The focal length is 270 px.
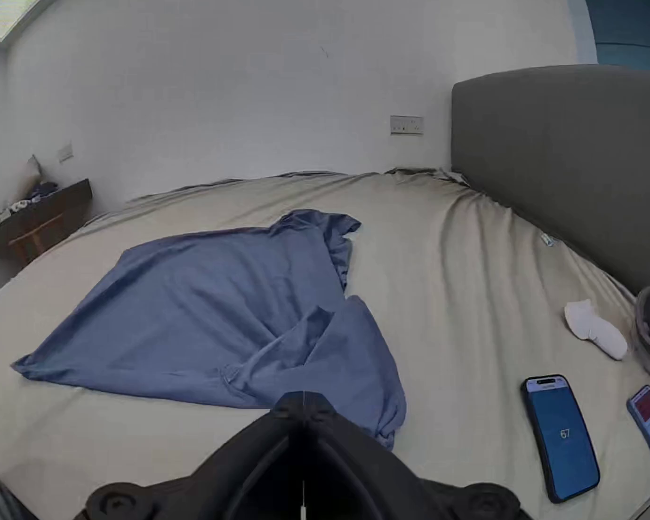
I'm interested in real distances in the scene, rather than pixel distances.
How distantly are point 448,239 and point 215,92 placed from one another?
1.312 meters

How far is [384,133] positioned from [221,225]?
3.243 feet

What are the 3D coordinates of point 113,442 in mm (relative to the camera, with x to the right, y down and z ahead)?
(-224, 191, 178)

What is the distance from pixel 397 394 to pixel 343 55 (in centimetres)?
143.2

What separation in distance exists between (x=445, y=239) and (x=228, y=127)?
1211 mm

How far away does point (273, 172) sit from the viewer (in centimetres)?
137.5

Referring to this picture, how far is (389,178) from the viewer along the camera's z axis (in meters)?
1.222

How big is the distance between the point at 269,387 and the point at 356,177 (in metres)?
1.144

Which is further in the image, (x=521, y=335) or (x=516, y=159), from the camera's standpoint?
(x=516, y=159)

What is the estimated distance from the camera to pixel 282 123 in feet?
4.117

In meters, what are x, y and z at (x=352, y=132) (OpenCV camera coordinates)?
(0.147, -0.657, 1.281)

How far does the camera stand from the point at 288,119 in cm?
124.6

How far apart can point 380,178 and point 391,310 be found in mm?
976

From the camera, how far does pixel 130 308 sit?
0.396m

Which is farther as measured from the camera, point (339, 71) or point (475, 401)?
point (339, 71)

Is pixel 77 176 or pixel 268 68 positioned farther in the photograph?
pixel 77 176

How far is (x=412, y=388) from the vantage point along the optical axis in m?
0.255

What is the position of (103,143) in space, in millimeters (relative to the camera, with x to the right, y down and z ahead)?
(-1368, -785, 1209)

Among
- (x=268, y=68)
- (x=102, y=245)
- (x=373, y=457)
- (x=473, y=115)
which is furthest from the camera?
(x=268, y=68)

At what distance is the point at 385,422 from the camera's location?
0.623 feet

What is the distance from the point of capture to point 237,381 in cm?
25.2

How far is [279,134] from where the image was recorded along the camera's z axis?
4.202 feet

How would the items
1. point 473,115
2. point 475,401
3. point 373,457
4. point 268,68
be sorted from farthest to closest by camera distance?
point 268,68 → point 473,115 → point 475,401 → point 373,457
